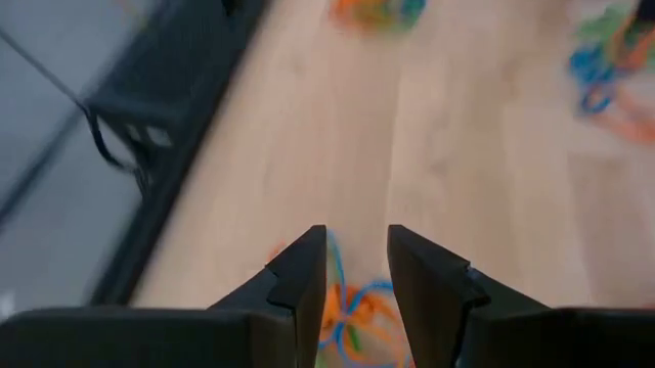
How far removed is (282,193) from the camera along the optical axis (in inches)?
10.08

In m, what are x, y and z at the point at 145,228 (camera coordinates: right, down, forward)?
(-0.127, 0.028, 0.227)

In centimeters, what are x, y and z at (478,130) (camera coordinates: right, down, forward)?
(12.6, -4.8, 28.0)

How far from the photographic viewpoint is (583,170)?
258 millimetres

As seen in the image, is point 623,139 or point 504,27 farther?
point 504,27

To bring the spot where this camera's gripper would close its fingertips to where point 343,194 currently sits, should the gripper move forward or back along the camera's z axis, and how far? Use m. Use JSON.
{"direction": "forward", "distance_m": 0.144}

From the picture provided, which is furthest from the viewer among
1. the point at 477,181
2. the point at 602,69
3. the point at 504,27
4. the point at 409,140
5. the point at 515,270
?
the point at 504,27

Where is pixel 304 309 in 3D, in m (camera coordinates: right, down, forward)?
(-0.005, 0.023, 0.063)

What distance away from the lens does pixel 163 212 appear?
0.786ft

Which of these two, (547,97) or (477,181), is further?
(547,97)

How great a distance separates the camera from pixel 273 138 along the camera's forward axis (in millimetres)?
283

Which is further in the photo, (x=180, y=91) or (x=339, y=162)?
(x=180, y=91)

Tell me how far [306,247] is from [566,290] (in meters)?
0.212

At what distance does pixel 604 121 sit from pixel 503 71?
0.310ft

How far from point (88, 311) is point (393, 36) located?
365mm

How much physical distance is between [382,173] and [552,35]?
248 mm

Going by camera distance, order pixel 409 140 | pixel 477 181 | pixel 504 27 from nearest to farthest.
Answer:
pixel 477 181, pixel 409 140, pixel 504 27

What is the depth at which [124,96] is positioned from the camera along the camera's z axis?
291 mm

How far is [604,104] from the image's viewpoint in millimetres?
290

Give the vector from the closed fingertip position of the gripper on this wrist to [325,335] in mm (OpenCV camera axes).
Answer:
(-13, 72, 93)

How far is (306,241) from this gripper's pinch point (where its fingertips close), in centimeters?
2.7

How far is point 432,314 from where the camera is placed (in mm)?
75

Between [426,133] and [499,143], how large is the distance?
6.0cm

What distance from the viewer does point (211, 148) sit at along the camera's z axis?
279mm

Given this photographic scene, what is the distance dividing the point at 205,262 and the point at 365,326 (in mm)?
117

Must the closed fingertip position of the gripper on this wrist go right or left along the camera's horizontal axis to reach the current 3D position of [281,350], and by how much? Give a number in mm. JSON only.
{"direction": "left", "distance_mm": 17}

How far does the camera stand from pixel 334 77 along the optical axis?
12.49 inches
